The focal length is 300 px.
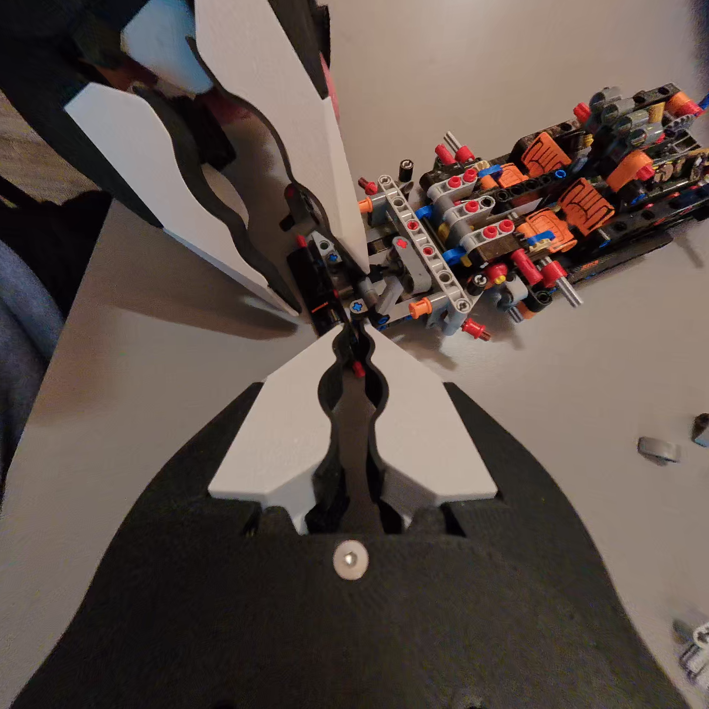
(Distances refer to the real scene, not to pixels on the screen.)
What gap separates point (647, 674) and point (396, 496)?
0.144ft

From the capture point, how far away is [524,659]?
40mm

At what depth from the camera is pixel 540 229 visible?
0.143m

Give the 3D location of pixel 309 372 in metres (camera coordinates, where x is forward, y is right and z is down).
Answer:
(0.098, -0.015, 0.006)

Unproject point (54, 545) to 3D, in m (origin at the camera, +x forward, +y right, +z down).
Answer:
(0.141, -0.142, 0.091)

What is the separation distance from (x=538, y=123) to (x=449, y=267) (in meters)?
0.140

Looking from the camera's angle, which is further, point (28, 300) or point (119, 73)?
point (28, 300)

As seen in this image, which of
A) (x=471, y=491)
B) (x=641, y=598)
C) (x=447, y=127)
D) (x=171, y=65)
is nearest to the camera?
(x=471, y=491)

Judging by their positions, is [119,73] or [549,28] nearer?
[119,73]

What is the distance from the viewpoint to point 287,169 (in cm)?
10.8

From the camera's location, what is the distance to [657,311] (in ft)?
0.540

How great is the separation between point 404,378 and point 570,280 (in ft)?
0.414

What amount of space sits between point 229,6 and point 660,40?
0.997ft

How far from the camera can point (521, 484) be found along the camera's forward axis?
0.066 meters

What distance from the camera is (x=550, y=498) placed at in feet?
0.207

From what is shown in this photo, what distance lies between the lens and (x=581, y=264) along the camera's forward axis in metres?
0.153

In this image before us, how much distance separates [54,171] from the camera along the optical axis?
3.548 feet
